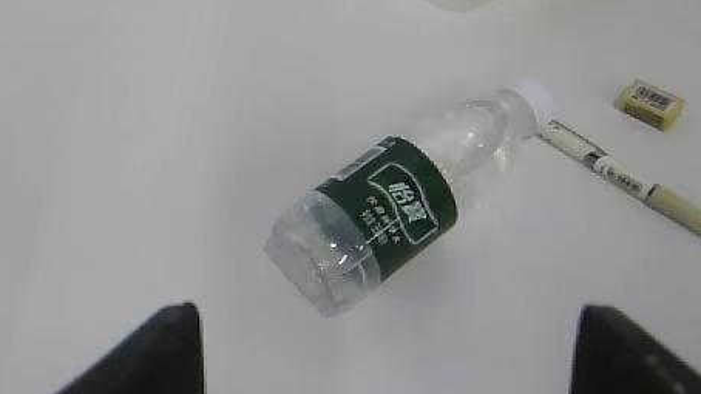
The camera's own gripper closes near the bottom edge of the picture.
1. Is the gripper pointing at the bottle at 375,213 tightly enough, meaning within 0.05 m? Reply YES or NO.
NO.
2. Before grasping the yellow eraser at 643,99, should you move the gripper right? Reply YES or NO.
YES.
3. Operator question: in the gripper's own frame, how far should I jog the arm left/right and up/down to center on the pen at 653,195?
154 mm to the right; 97 mm down.
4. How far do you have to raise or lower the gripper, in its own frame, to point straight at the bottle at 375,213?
81 mm down.
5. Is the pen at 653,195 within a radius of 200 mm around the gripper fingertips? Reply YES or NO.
NO.
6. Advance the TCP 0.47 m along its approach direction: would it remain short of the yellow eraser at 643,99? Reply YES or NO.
NO.
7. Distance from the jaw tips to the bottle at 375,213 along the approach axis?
231 mm.
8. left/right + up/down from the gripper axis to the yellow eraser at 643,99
163 mm to the right; 59 mm down.
